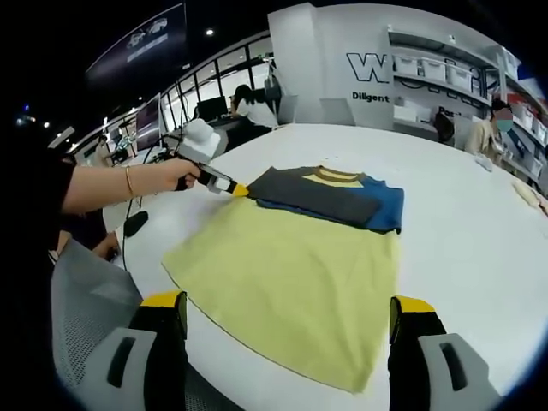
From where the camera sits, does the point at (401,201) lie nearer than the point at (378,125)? Yes.
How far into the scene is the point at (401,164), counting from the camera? 46.4 centimetres.
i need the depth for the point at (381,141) 65.7 centimetres.
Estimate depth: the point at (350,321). 16.9 centimetres.
